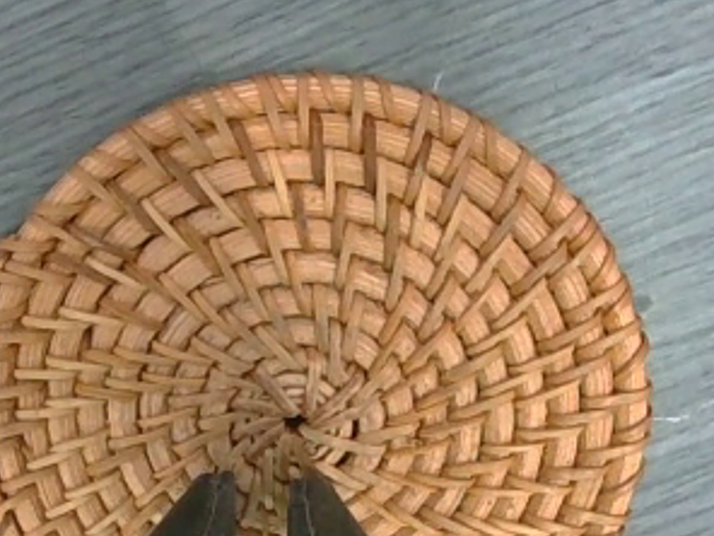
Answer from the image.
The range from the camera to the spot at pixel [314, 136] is 13.9cm.
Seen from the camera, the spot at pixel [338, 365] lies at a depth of 14.4cm.
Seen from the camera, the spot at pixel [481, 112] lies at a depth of 14.5cm.
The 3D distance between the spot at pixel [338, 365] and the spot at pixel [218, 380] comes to 1.9cm.
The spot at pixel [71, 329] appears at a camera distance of 14.1cm.
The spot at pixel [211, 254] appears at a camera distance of 14.0cm.
